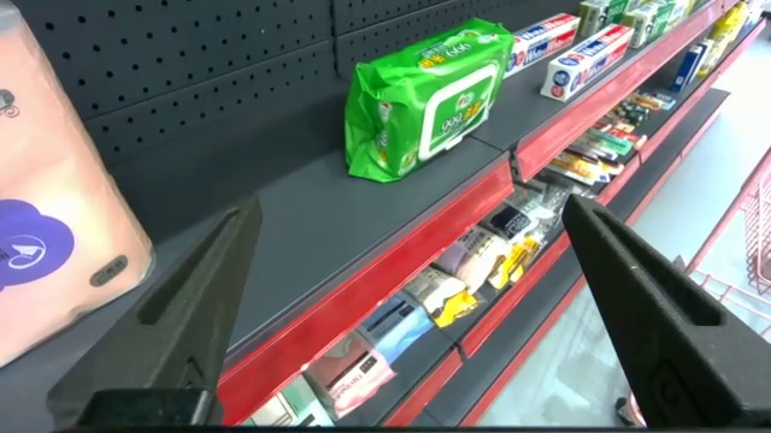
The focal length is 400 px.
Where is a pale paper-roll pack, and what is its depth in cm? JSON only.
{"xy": [48, 217], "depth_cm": 24.4}
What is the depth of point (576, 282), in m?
1.27
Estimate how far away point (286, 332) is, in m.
0.28
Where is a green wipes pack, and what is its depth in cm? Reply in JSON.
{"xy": [422, 96], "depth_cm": 34.7}
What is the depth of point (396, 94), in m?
0.33
